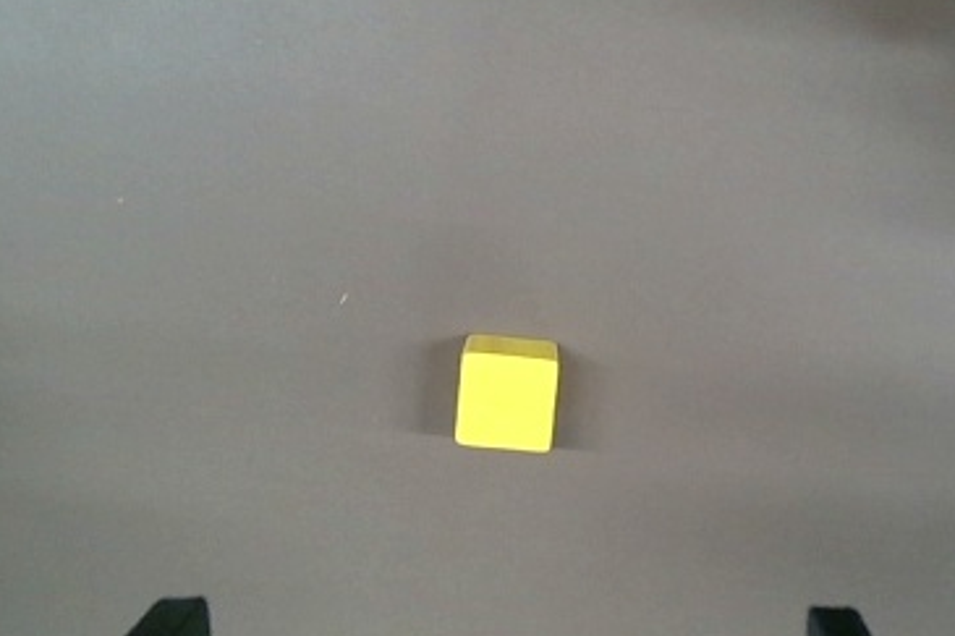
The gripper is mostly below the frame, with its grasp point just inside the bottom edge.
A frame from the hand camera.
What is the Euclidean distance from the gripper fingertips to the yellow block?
about 35.5 cm

